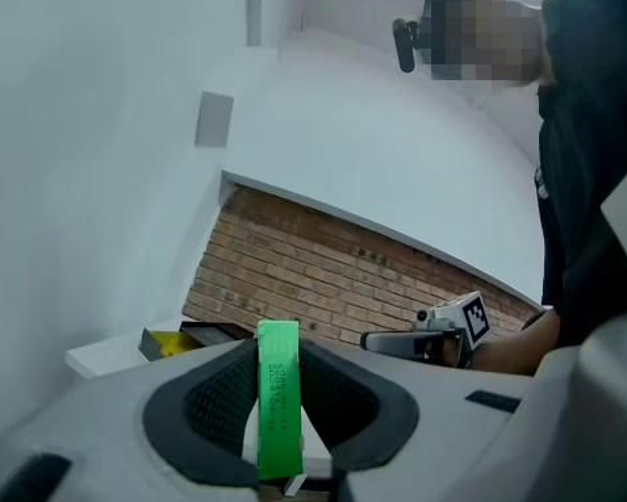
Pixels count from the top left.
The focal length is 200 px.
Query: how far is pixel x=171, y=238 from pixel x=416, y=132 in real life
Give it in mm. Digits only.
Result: 1504
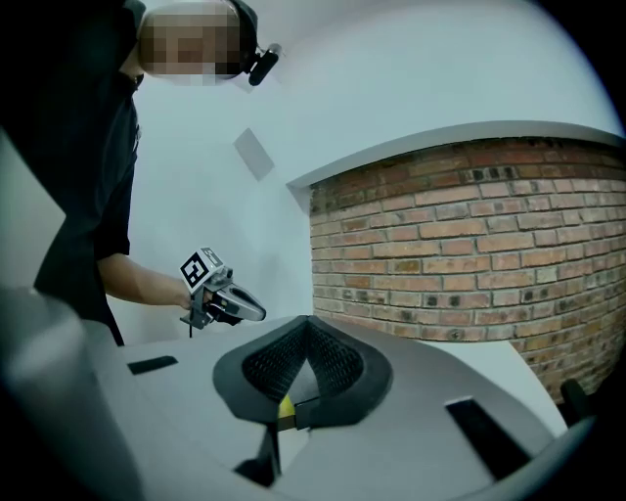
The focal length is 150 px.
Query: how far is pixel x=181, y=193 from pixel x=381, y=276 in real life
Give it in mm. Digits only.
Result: 832
